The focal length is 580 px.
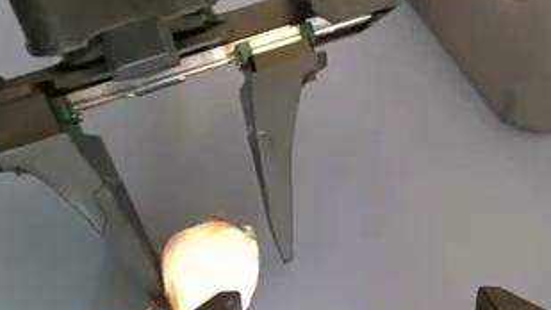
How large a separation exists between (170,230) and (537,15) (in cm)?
17.9

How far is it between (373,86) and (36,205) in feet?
0.575

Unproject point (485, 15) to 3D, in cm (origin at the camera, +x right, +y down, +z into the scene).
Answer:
(9.7, -6.4, 27.1)

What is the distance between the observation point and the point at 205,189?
270 millimetres

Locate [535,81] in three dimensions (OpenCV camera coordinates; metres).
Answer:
(0.116, -0.033, 0.257)

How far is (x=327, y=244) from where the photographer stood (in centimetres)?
24.9

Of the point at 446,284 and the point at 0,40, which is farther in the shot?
the point at 0,40

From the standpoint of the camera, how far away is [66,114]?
7.85 inches

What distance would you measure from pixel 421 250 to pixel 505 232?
0.039m

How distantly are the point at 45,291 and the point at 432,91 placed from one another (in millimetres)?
208

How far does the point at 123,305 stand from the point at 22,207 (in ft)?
0.239

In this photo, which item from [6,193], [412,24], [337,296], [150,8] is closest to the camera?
[150,8]

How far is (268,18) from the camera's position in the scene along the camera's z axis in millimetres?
208

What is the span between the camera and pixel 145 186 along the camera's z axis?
0.273 meters

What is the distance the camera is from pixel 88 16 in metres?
0.152

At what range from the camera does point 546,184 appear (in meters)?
0.263

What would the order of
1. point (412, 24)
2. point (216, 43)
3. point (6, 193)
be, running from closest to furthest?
1. point (216, 43)
2. point (6, 193)
3. point (412, 24)

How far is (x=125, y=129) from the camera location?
0.295 metres

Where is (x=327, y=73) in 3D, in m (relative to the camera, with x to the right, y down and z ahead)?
(0.028, -0.042, 0.313)

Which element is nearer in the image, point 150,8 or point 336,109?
point 150,8

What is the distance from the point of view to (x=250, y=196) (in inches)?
10.49

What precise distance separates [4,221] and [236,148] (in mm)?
111

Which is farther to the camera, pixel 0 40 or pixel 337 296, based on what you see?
pixel 0 40
